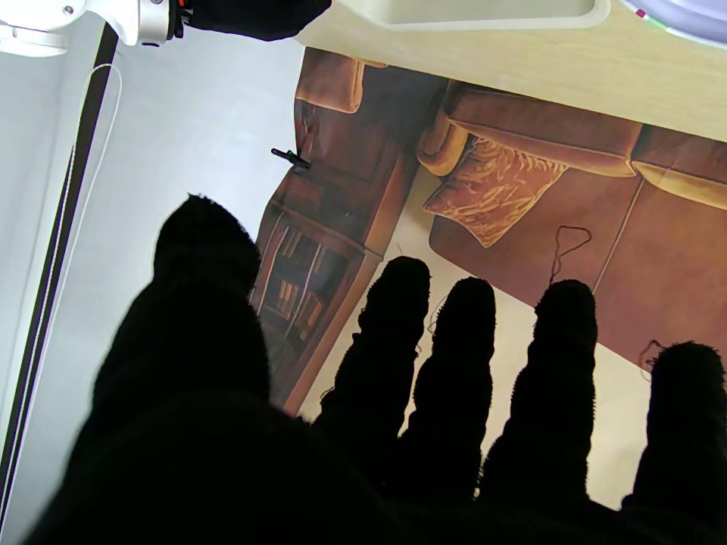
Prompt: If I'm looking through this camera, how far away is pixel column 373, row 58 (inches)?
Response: Pixel column 373, row 58 sits about 34.6 in away.

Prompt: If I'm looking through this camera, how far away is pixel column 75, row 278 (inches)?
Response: Pixel column 75, row 278 sits about 42.4 in away.

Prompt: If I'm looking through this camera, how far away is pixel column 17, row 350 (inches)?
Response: Pixel column 17, row 350 sits about 42.8 in away.

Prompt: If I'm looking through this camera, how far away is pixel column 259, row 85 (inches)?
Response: Pixel column 259, row 85 sits about 42.6 in away.

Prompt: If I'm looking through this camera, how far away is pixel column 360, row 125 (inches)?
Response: Pixel column 360, row 125 sits about 38.0 in away.

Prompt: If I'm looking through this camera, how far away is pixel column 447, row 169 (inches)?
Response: Pixel column 447, row 169 sits about 36.4 in away.

